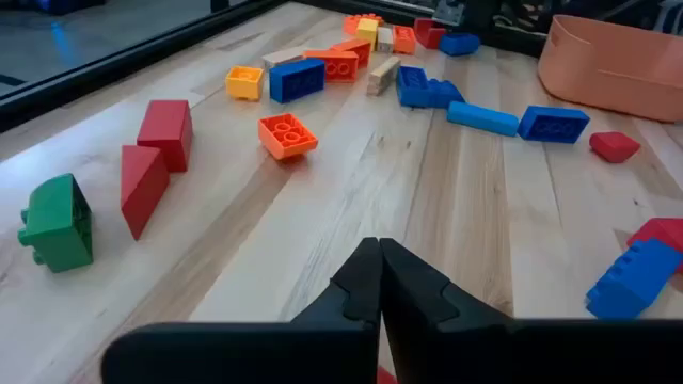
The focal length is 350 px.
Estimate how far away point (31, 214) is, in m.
0.177
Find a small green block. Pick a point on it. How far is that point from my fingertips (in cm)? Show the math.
Where the fingertips would meet: pixel (376, 255), depth ≈ 11.0 cm
Small green block: pixel (56, 217), depth ≈ 17.8 cm
Forward = object depth - fingertip depth = 17.8 - 11.0 = 6.8 cm
Right of the fingertips ≈ -16.1 cm
Down from the fingertips ≈ -0.8 cm
Total distance = √(forward² + right² + down²) = √(6.8² + (-16.1)² + (-0.8)²) = 17.5 cm
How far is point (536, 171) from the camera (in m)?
0.318
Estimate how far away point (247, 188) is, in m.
0.254
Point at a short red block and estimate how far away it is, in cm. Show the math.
Position in the image: (615, 147)
Edges: (594, 134), (629, 156)
Span in the image = √((629 - 594)² + (156 - 134)²) = 41 px
Real span ≈ 4.0 cm
Distance from the camera = focal length × real span / span in the image = 350 × 4.0 / 41 = 34.1 cm
